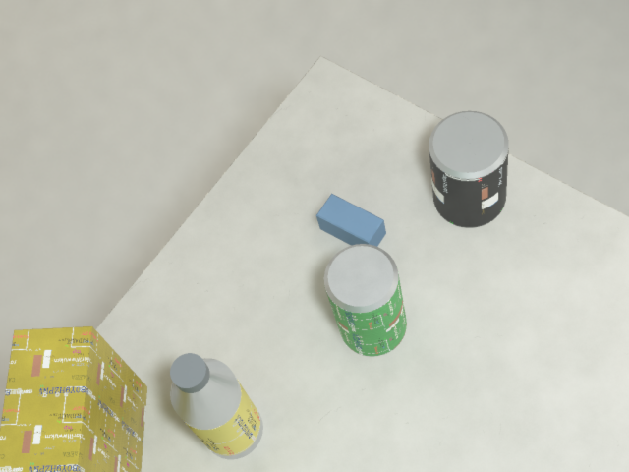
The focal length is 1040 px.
Which is nearer to us in this shot, the point at 527,151 or the can at 367,299? The can at 367,299 is the nearer one.
Kindly provide the distance between the can at 367,299 and the bottle at 215,406. Answer in metres. They're about 0.159 m apart.
Pick the farther one: the bottle at 215,406 or the block at 350,222. Probably the block.
